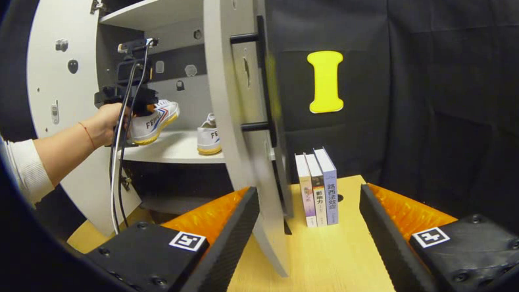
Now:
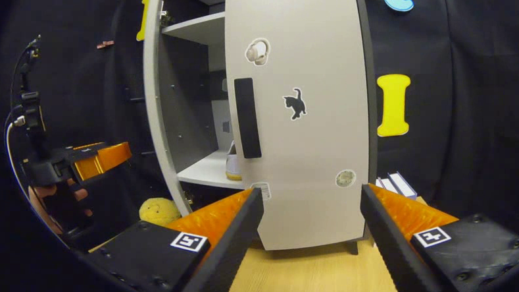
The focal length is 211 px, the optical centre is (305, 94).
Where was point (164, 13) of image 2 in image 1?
[101, 5]
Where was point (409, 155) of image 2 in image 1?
[347, 132]
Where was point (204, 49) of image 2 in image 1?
[140, 35]
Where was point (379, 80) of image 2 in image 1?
[309, 57]
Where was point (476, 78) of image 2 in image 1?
[413, 54]
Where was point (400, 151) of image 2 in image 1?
[338, 128]
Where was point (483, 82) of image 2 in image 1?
[420, 58]
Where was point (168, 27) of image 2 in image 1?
[104, 16]
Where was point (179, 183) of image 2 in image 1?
[120, 161]
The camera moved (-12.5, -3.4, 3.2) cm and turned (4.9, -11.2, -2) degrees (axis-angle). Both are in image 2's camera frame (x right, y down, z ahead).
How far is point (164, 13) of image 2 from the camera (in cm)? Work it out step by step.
In image 1: (101, 5)
Lens distortion: too large to triangulate
Depth by eye ≈ 41.6 cm
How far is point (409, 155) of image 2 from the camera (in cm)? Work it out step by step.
In image 1: (347, 132)
Lens distortion: too large to triangulate
Depth by eye ≈ 95.0 cm
